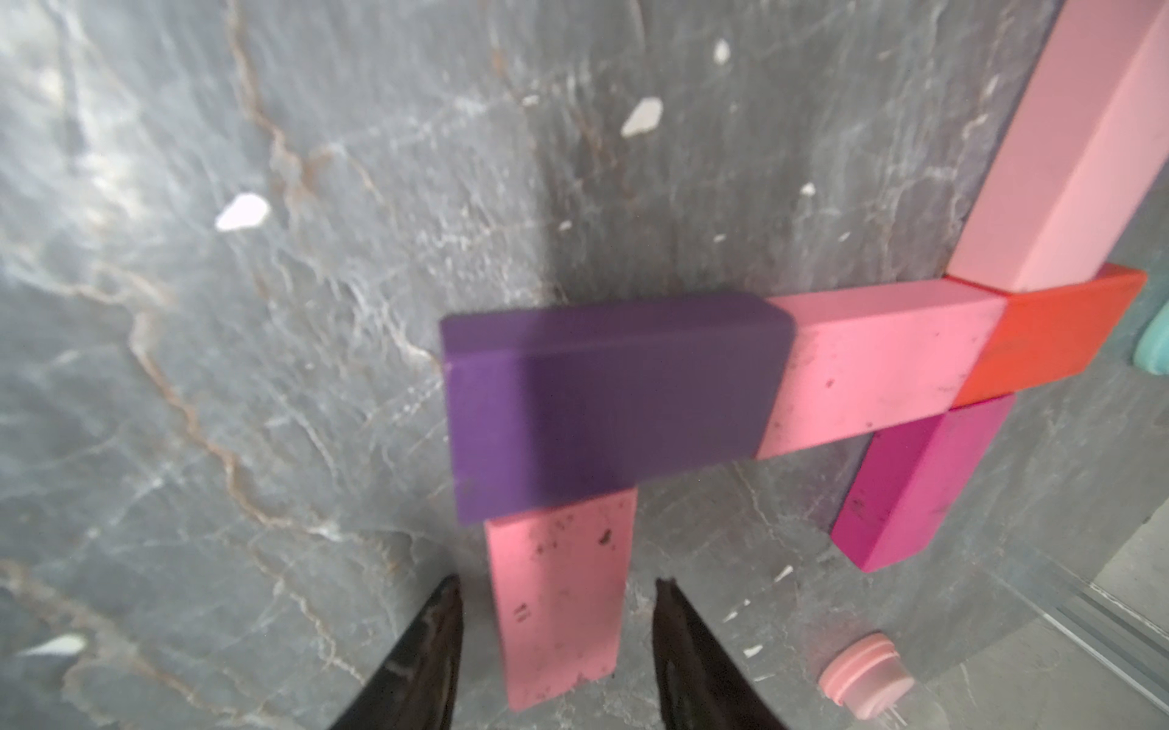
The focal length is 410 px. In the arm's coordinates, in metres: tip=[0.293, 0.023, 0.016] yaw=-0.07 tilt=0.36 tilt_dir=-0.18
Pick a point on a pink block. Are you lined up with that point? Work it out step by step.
Pink block: pixel (560, 601)
Going straight down, the gripper lands at: (565, 599)
Gap right in the picture ≈ -0.004 m
Gap up in the picture ≈ 0.010 m
Picture right, in the arm's axes = (cos(yaw), sin(yaw)) = (cos(-0.07), sin(-0.07)) = (0.998, -0.070)
Picture up, in the arm's axes = (-sin(yaw), cos(yaw)) = (0.070, 0.998)
Move = gap right × picture right + gap up × picture up = -0.004 × (0.998, -0.070) + 0.010 × (0.070, 0.998) = (-0.003, 0.010) m
New position = tip + move = (0.293, 0.023) + (-0.003, 0.010) = (0.290, 0.033) m
Length of the move = √((-0.003)² + 0.010²) = 0.010 m
Lined up (within 0.02 m)? 0.010 < 0.02, so yes
